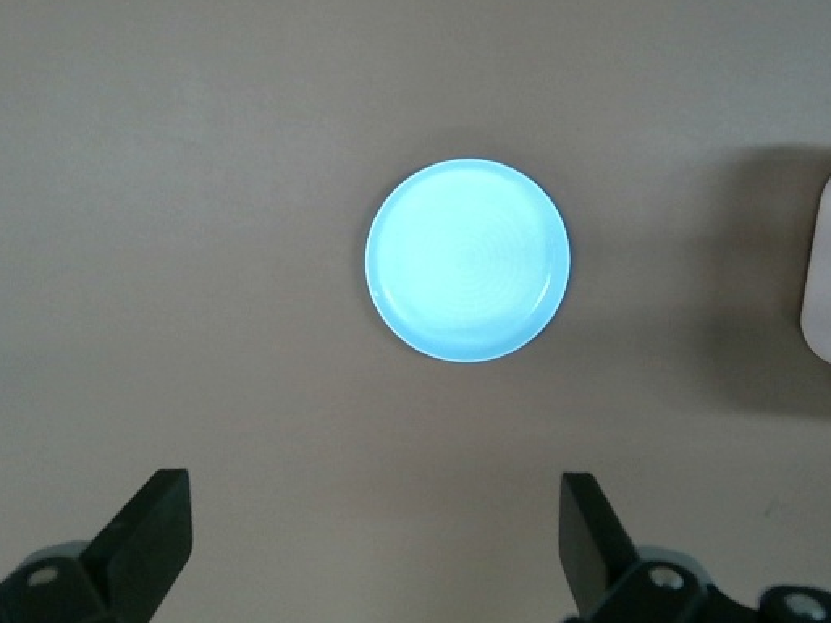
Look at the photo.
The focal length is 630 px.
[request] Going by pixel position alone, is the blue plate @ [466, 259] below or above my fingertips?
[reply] above
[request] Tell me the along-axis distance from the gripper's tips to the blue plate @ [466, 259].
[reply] 0.422 metres
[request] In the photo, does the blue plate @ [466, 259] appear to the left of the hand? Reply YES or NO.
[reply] NO
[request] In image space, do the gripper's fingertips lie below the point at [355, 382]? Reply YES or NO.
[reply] YES
